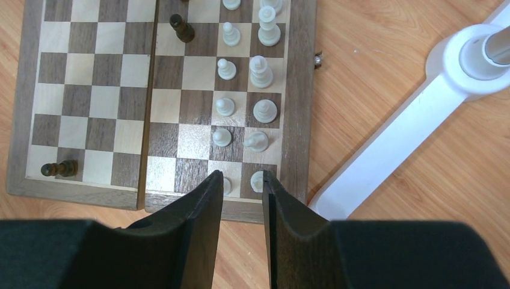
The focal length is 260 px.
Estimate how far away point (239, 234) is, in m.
0.249
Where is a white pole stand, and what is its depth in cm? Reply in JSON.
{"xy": [466, 76], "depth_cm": 20.0}
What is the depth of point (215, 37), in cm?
23.1
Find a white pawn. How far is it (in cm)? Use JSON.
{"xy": [231, 31], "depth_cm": 21.0}
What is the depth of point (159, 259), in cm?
5.1
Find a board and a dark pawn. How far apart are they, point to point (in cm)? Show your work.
Board: at (115, 102), depth ≈ 24.1 cm
Dark pawn: at (184, 31), depth ≈ 22.1 cm
Difference in the image plane ≈ 9.0 cm
Depth difference = 24.1 - 22.1 = 2.0 cm
Distance = √(difference in the image plane² + depth difference²) = √(9.0² + 2.0²) = 9.2 cm
